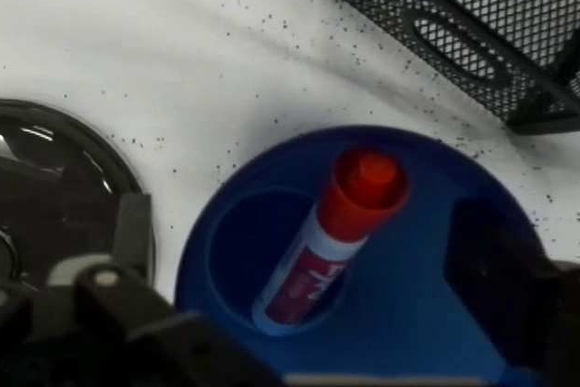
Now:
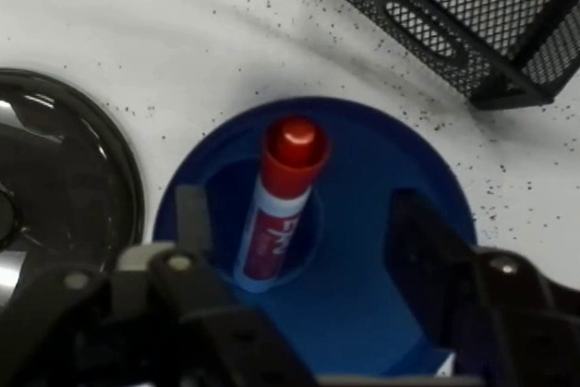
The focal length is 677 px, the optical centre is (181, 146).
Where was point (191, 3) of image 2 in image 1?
[201, 24]
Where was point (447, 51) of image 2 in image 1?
[483, 71]
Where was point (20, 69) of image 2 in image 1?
[16, 100]
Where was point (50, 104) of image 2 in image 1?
[49, 137]
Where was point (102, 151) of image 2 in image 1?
[106, 185]
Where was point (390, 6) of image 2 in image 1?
[418, 24]
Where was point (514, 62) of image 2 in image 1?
[558, 82]
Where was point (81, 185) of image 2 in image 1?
[85, 225]
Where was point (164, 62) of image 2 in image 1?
[174, 89]
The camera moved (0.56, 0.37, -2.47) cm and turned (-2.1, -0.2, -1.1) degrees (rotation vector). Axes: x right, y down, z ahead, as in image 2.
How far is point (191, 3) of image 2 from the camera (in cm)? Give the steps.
Match in image 1: (201, 24)
Lens distortion: small
With the camera's turn undone = (201, 24) rotated by (2.1, 0.2, 1.1) degrees = (206, -1)
Disparity in x = 206 - 191 = 15 px
Pixels from centre = 206 - 181 = 25 px
Depth = (focal length · move right - pixels from centre · move ahead) / disparity = (677 · 0.56 - 25 · (-2.47)) / 15 = (379.12 - (-61.75)) / 15 = 440.87 / 15 = 29.4 cm
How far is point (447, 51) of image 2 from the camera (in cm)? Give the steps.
Match in image 1: (483, 71)
Lens distortion: small
With the camera's turn undone = (483, 71) rotated by (2.1, 0.2, 1.1) degrees = (489, 52)
Disparity in x = 489 - 447 = 42 px
Pixels from centre = 489 - 181 = 308 px
Depth = (focal length · move right - pixels from centre · move ahead) / disparity = (677 · 0.56 - 308 · (-2.47)) / 42 = (379.12 - (-760.76)) / 42 = 1139.88 / 42 = 27.1 cm
